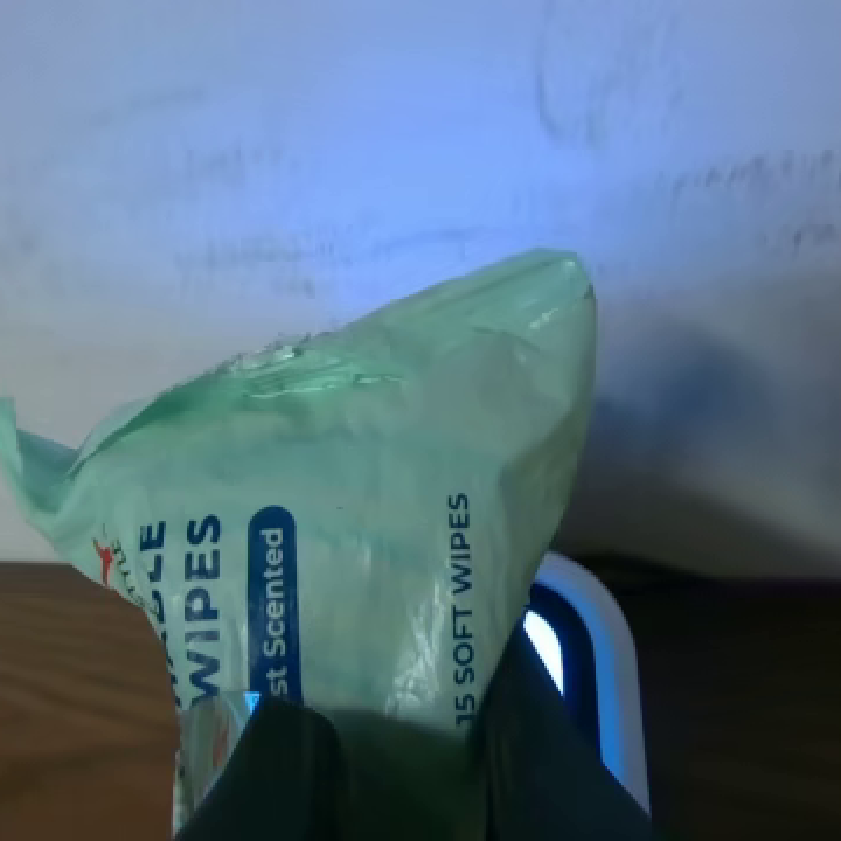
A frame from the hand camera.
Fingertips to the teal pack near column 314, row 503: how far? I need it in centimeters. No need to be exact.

About 3 cm

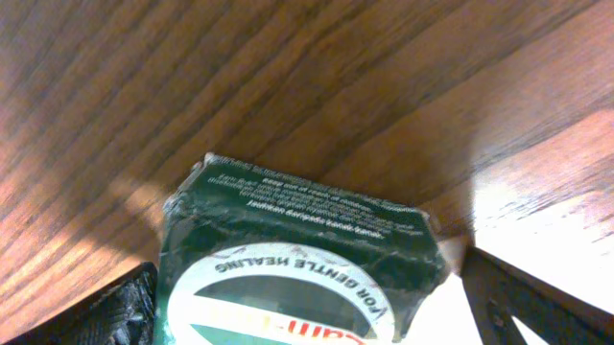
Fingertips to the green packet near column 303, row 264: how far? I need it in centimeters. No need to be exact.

About 3 cm

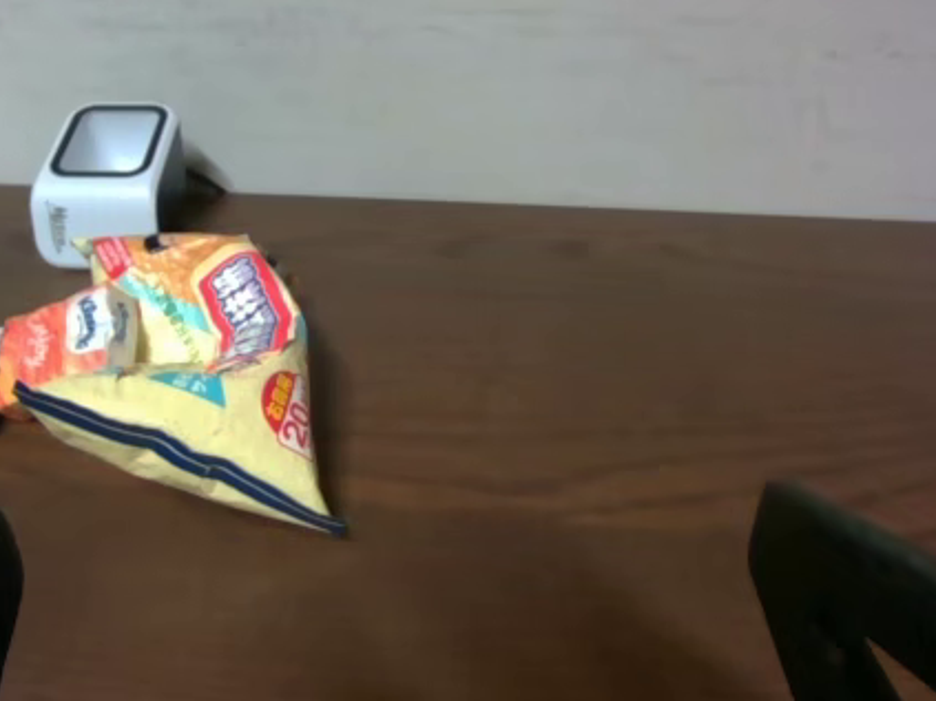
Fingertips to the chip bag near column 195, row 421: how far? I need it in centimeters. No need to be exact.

About 20 cm

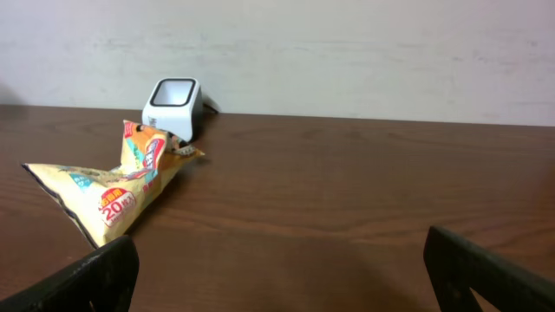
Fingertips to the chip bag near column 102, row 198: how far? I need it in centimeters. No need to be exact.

About 27 cm

